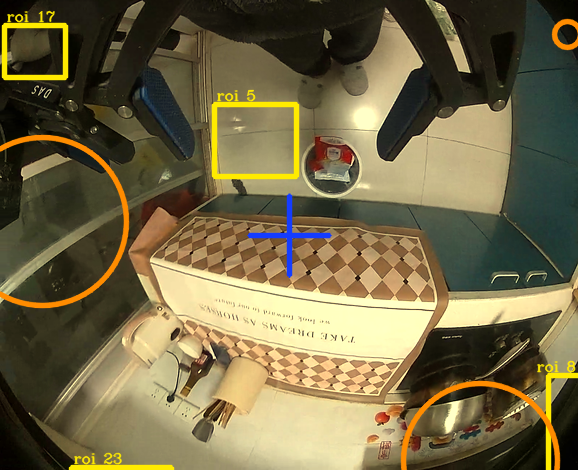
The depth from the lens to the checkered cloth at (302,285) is 48.7 cm.
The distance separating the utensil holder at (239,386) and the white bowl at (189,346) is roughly 25.5 cm.
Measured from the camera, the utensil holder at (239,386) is 59.3 cm away.
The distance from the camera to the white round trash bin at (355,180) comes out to 85.0 cm.
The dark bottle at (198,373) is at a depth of 69.0 cm.
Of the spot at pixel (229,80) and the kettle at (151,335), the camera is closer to the kettle at (151,335).
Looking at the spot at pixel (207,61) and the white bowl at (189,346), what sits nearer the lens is the white bowl at (189,346).
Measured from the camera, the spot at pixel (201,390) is 68.0 cm away.
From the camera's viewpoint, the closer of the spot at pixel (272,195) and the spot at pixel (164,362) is the spot at pixel (164,362).
